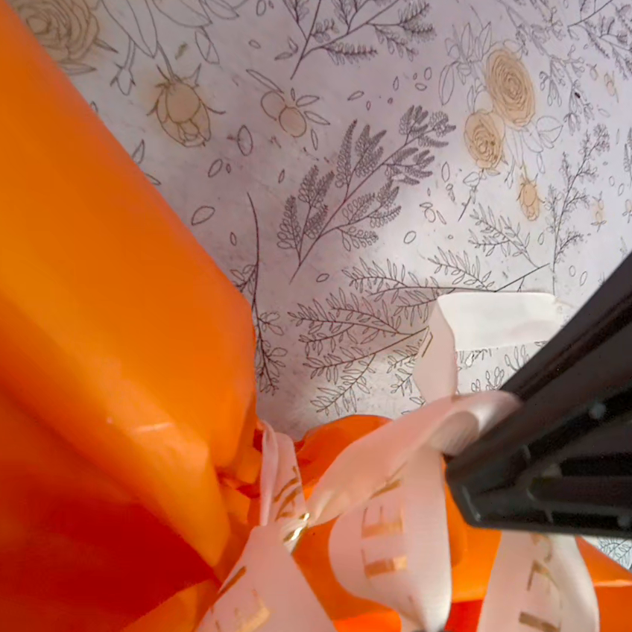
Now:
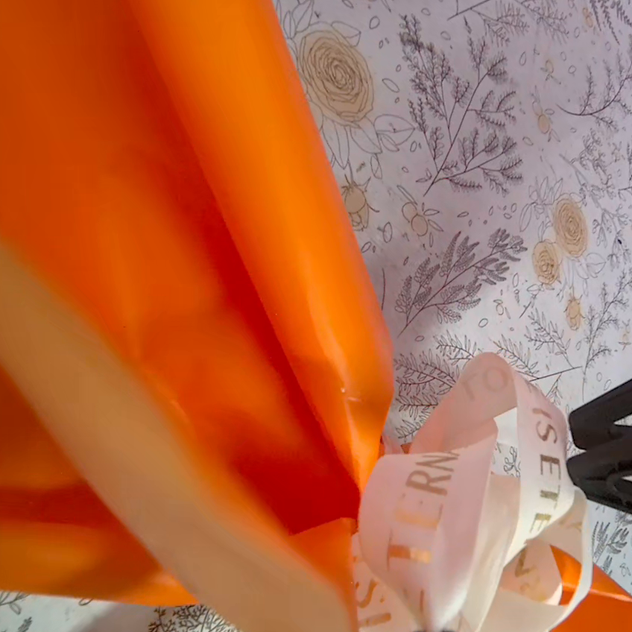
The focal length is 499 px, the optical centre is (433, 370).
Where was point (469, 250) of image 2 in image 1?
[374, 144]
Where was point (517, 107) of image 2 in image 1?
out of view
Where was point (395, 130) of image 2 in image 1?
out of view
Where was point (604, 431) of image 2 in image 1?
moved
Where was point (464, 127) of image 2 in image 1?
out of view
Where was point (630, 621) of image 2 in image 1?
out of view
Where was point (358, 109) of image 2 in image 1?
out of view
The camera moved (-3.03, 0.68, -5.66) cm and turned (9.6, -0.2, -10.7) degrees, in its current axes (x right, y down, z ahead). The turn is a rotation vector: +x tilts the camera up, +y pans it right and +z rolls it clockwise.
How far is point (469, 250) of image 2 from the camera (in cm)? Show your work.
Same point in image 1: (374, 144)
Lens distortion: small, but non-square pixels can throw off triangulation
Estimated depth ~ 27.7 cm
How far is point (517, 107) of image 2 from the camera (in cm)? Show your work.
Same point in image 1: out of view, so can't triangulate
Estimated depth ~ 31.3 cm
